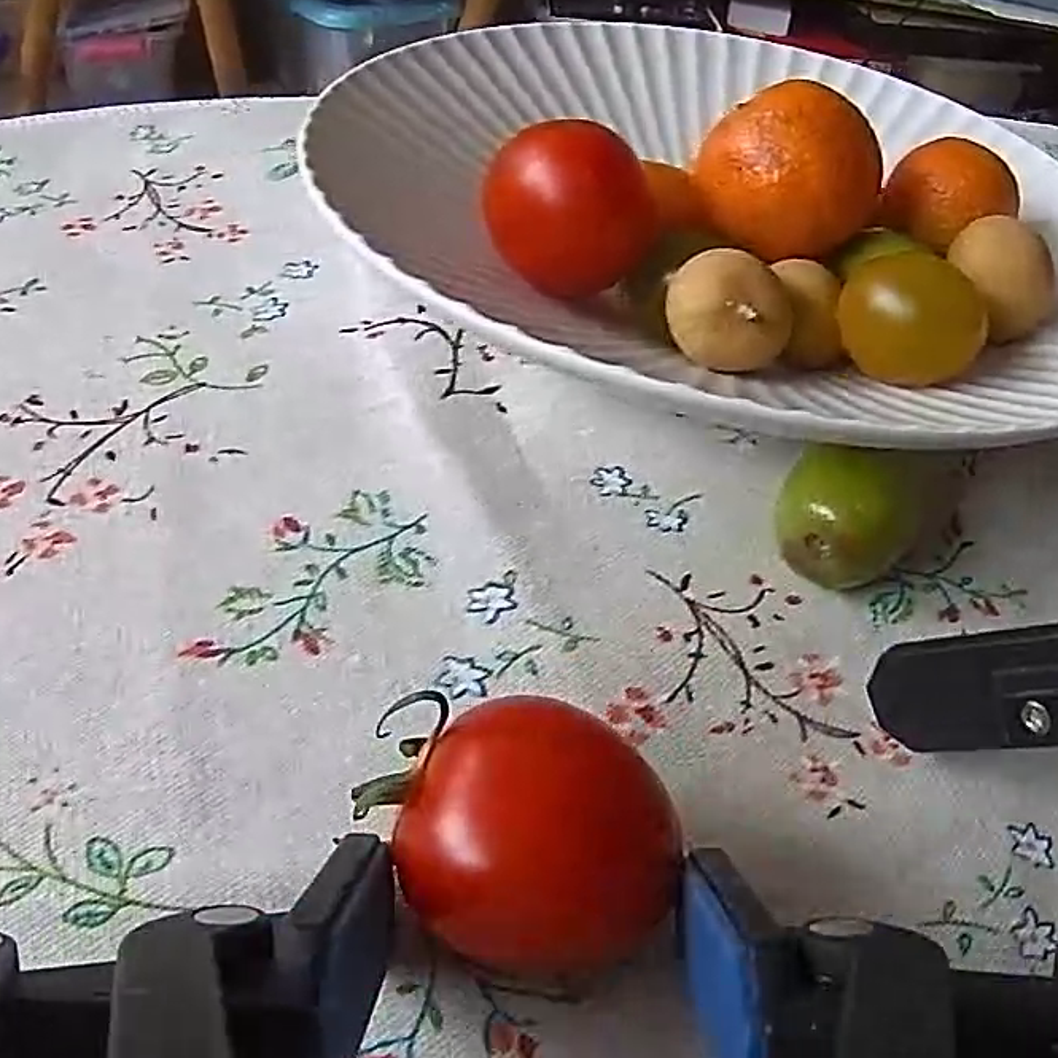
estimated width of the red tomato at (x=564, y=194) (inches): 1.3
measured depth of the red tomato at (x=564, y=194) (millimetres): 227
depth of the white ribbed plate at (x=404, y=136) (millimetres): 272
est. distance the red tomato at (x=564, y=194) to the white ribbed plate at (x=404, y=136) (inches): 2.6
